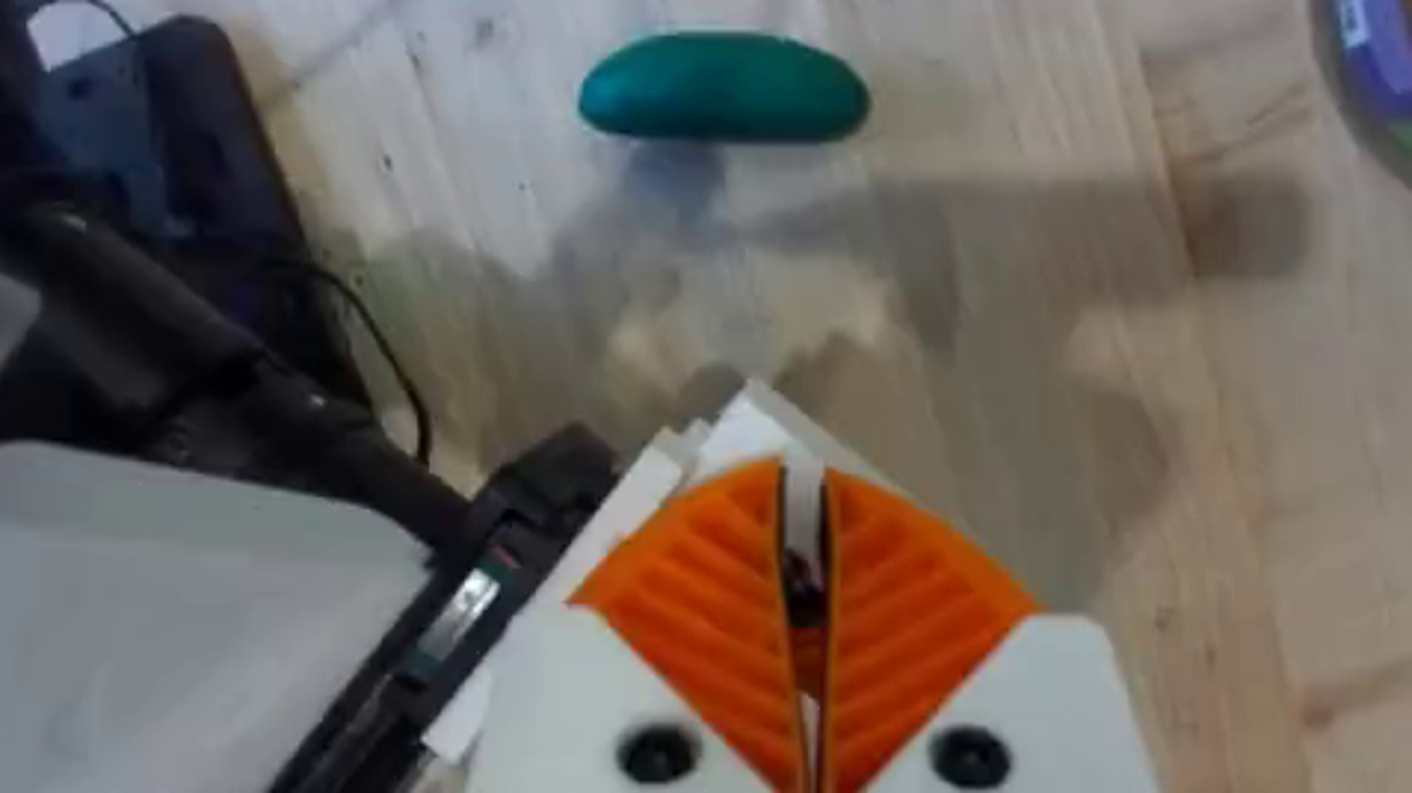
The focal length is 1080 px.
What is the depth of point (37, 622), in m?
0.148
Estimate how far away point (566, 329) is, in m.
0.384
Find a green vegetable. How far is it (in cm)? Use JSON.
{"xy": [697, 84], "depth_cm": 33.3}
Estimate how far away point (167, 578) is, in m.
0.161
